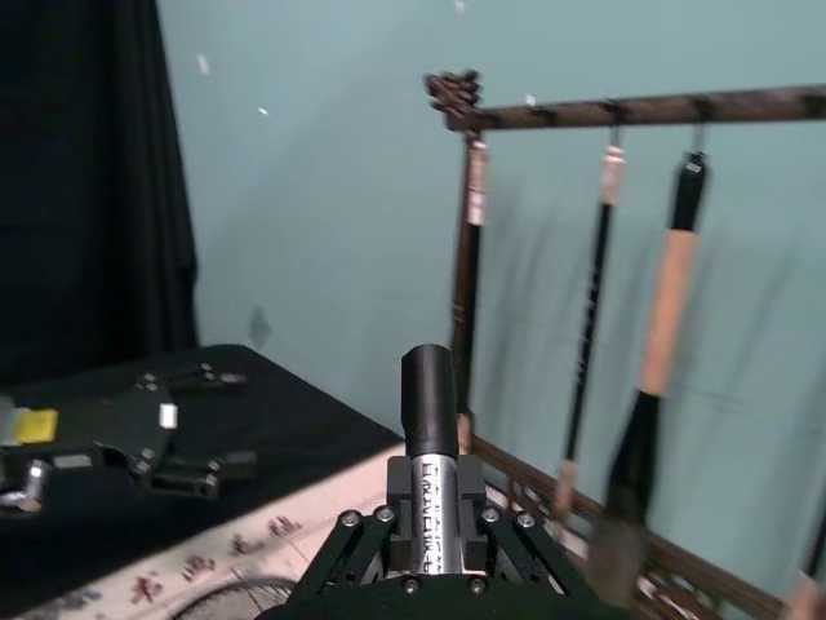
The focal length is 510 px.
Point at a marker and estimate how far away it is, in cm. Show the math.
Location: (429, 446)
Opposite edges: (411, 460), (456, 458)
Apparent size = √((456 − 411)² + (460 − 458)²) = 45 px
Actual size ≈ 1.4 cm
Depth = focal length × actual size ÷ apparent size = 510 × 1.4 ÷ 45 = 15.9 cm
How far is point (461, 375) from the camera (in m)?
0.36
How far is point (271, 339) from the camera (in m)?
0.80
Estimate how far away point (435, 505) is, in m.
0.15
